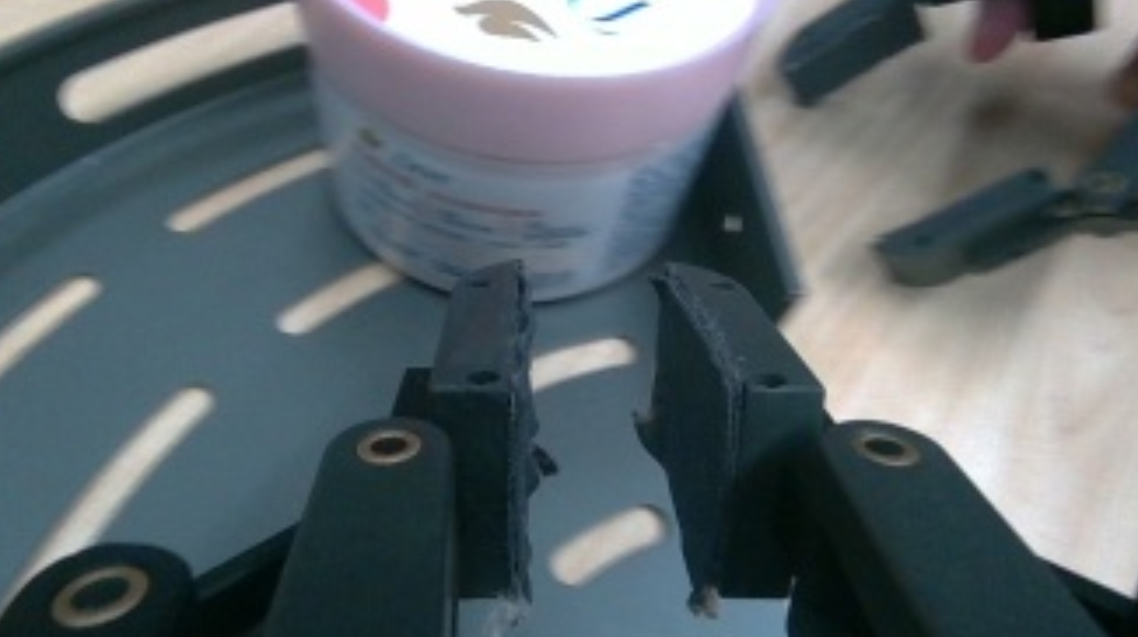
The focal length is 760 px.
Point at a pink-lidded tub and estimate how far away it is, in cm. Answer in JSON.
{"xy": [533, 78], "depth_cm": 12.4}
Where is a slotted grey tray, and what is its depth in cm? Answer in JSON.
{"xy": [43, 463], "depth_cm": 15.0}
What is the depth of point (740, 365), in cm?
8.0
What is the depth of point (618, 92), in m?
0.128
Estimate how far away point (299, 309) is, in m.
0.175
